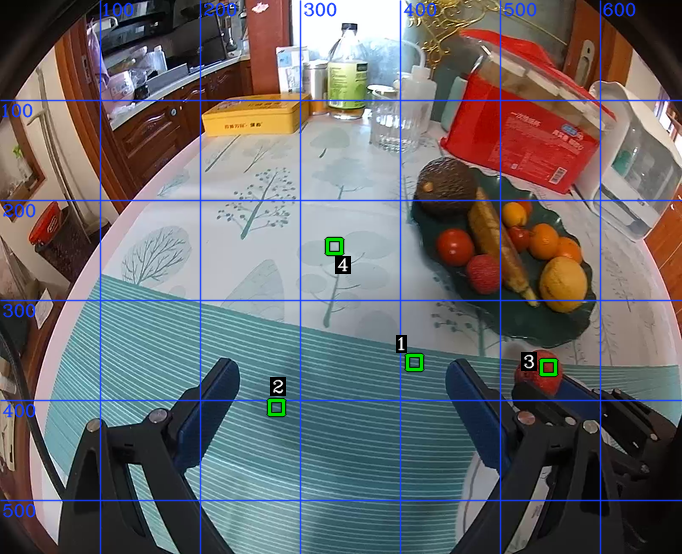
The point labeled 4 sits 23.7 centimetres from the camera.
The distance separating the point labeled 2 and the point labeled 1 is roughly 10.3 centimetres.
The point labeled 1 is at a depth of 18.1 centimetres.
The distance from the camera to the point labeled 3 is 11.9 centimetres.
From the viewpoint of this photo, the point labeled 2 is 16.0 centimetres away.
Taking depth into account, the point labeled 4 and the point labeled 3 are 20.0 centimetres apart.
